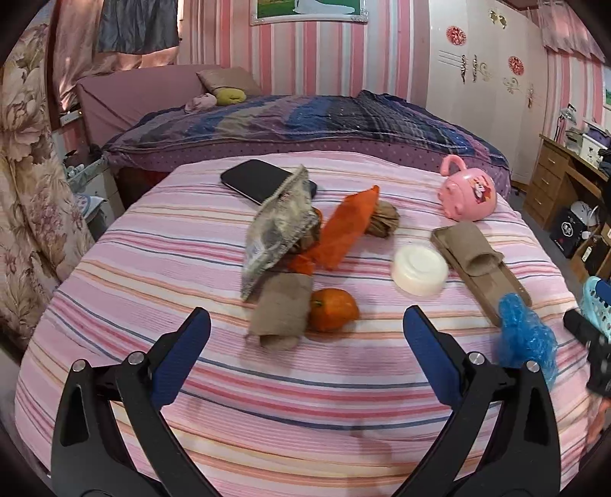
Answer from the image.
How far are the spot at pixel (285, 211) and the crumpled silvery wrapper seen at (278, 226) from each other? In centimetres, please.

Around 1.4 centimeters.

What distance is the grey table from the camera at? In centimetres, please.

I can't tell, because I don't see any grey table.

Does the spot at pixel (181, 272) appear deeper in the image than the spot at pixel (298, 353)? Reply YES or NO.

YES

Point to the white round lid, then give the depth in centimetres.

(419, 269), 20.1 centimeters

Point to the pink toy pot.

(467, 193)

